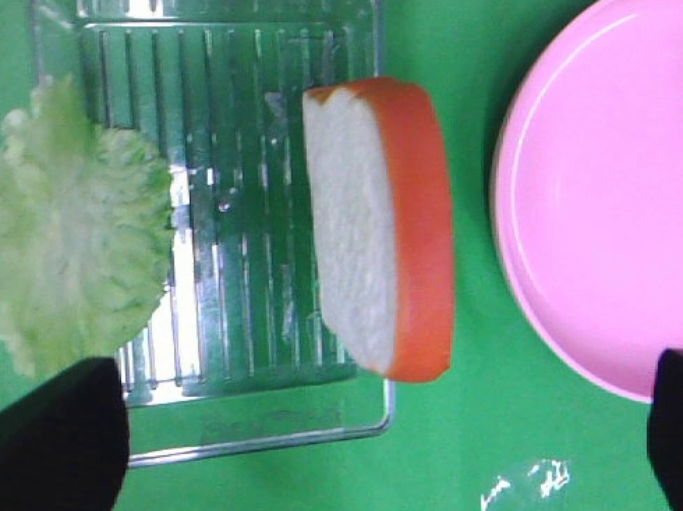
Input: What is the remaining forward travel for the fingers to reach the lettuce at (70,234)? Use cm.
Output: Approximately 15.5 cm.
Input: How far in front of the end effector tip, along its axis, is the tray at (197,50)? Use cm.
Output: Approximately 21.6 cm.
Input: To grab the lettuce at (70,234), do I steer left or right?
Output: Left.
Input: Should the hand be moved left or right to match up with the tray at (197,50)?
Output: Left.
